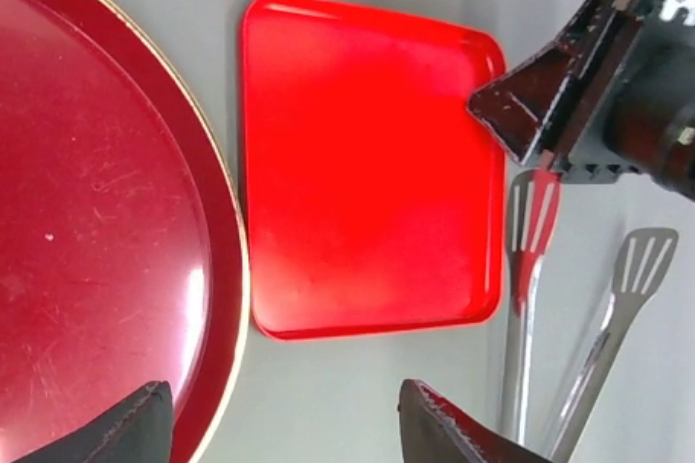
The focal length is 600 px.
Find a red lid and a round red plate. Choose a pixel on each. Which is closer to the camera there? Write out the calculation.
Red lid: pixel (375, 177), depth ≈ 36.1 cm
Round red plate: pixel (14, 226), depth ≈ 27.3 cm
Comparison: 27.3 < 36.1
Closer to the camera: round red plate
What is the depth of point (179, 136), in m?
0.297
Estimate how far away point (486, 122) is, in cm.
36.8
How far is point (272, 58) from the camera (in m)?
0.325
